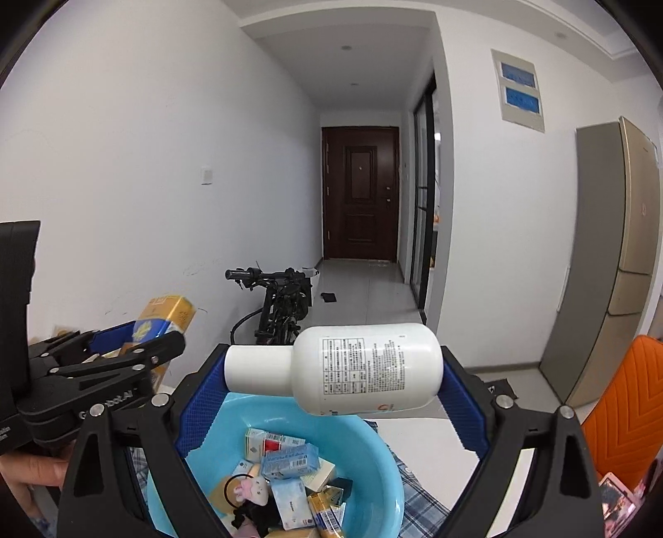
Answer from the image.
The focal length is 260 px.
Which is nearer to the camera, would you say: point (182, 235) or point (344, 157)?
=> Point (182, 235)
What distance is there between point (392, 110) and point (351, 167)?
=> 1.16 m
Could you estimate how far point (392, 110) is from the camera?
=> 3.19 m
Camera distance of point (394, 179)?
=> 3.63 m
how far apart point (394, 179) and point (344, 157)
=> 0.85 m
In this picture, how far from the camera is point (356, 60)?
=> 1.73 m
